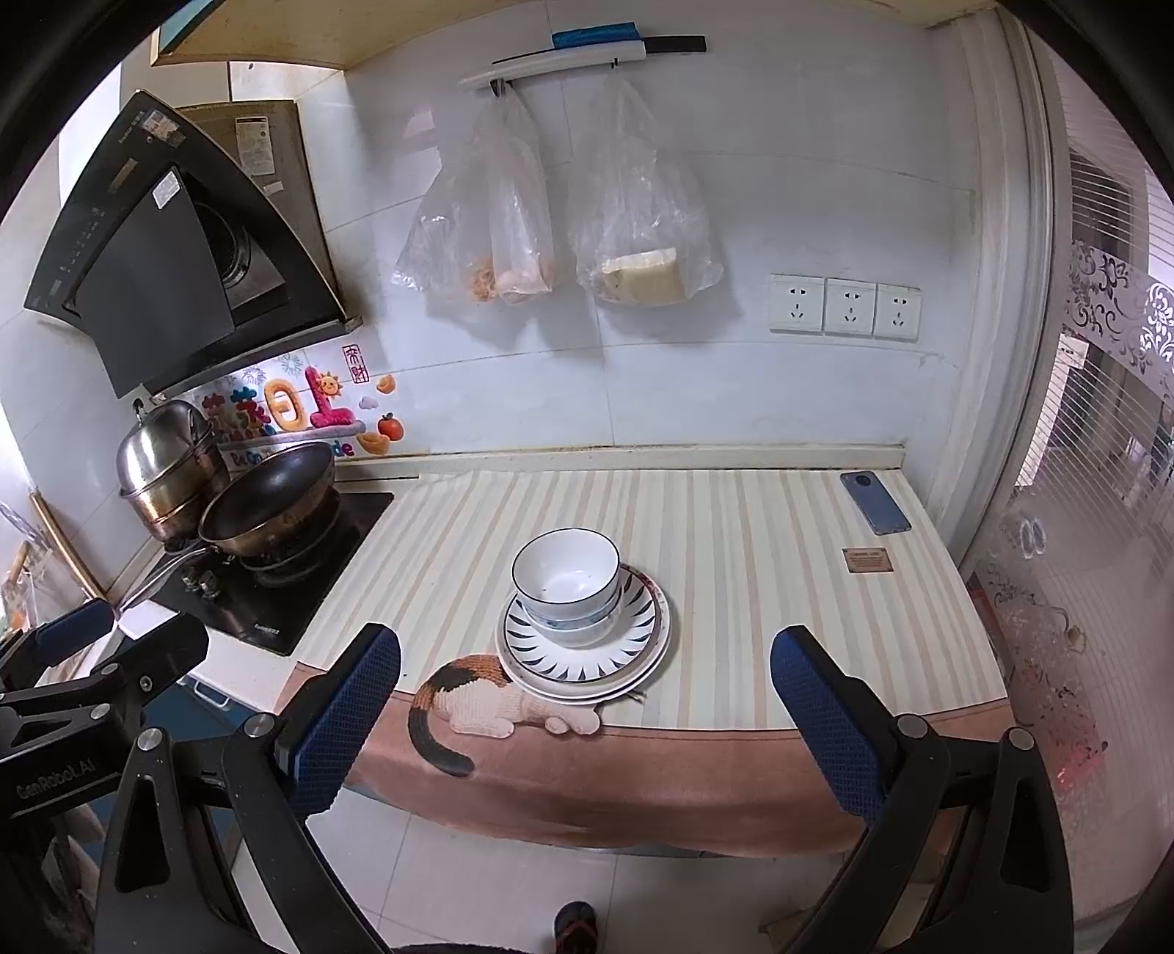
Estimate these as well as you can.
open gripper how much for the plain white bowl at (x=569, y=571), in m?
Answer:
I'd put it at 0.112 meters.
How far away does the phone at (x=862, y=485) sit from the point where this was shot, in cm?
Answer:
Estimated at 65.6 centimeters.
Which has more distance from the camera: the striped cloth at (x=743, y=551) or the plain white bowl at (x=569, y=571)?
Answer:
The striped cloth sits farther back.
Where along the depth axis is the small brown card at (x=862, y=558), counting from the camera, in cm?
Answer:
54.7 centimeters or so.
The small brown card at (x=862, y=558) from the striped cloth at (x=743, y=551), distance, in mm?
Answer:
180 millimeters
